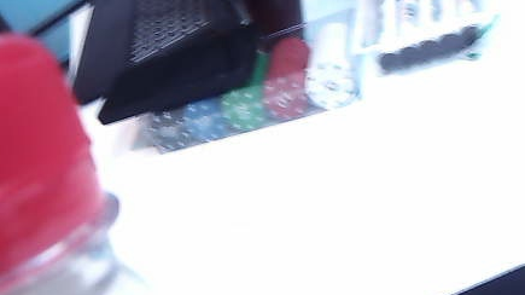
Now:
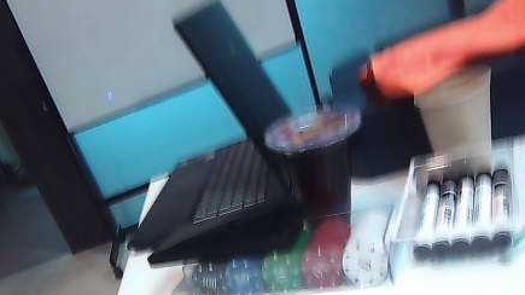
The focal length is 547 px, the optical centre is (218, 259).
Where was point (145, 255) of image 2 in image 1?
[93, 112]
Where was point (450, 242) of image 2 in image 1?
[417, 45]
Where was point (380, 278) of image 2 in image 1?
[347, 96]
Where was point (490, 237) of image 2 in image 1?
[458, 33]
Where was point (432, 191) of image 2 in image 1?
out of view
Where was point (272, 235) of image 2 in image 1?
[227, 67]
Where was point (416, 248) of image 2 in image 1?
[382, 56]
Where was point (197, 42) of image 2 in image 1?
out of view
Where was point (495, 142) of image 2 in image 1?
out of view
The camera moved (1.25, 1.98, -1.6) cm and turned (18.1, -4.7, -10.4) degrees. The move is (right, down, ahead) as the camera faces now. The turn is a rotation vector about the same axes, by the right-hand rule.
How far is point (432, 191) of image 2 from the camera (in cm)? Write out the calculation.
Same point in image 1: out of view, so can't triangulate
Estimated depth ≈ 55.7 cm
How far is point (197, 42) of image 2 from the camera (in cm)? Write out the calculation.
Same point in image 1: out of view, so can't triangulate
Estimated depth ≈ 68.0 cm
